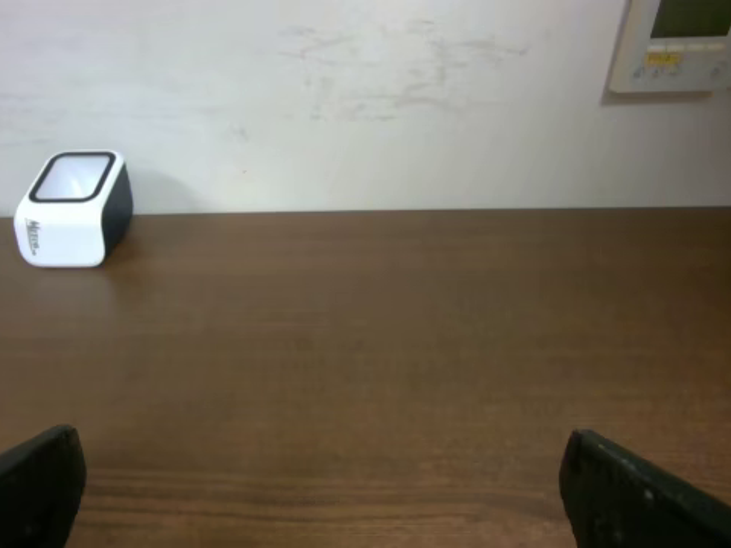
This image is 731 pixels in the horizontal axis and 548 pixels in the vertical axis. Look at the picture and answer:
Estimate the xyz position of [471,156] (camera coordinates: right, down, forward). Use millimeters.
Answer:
(127, -144, 615)

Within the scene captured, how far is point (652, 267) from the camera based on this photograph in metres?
0.525

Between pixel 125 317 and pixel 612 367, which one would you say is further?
pixel 125 317

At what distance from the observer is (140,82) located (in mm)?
532

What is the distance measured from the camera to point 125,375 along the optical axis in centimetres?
35.1

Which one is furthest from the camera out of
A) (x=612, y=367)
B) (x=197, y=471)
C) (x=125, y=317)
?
(x=125, y=317)

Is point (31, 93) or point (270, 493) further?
point (31, 93)

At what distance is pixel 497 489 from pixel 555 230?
38.1 cm

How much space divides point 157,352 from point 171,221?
25.8cm

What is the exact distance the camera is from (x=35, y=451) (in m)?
0.075

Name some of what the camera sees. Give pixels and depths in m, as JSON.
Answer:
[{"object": "scanner", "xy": [73, 209], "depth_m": 0.461}, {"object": "control panel", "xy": [705, 43], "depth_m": 0.575}]

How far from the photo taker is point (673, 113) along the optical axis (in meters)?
0.613

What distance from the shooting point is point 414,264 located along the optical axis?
513 mm

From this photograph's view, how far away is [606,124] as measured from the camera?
611 mm

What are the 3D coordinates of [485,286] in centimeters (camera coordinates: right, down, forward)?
(11.1, 1.2, 47.9)

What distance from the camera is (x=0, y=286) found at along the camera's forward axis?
0.448m

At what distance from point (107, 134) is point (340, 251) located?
12.26 inches

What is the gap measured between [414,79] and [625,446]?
419 mm
